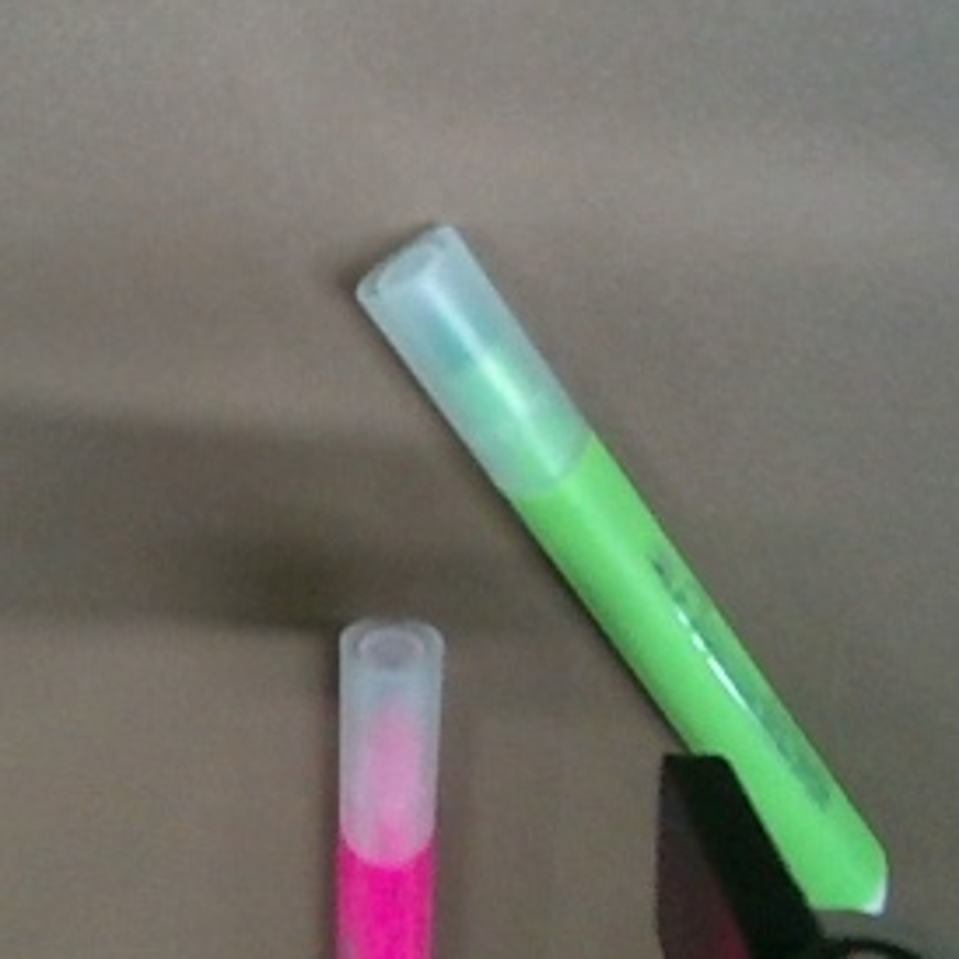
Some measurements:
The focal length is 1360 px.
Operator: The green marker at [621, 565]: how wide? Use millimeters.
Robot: Approximately 16 mm.
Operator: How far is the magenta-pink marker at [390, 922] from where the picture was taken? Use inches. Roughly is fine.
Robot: Approximately 9 in.
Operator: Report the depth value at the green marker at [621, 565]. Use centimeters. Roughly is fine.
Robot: Depth: 20 cm.
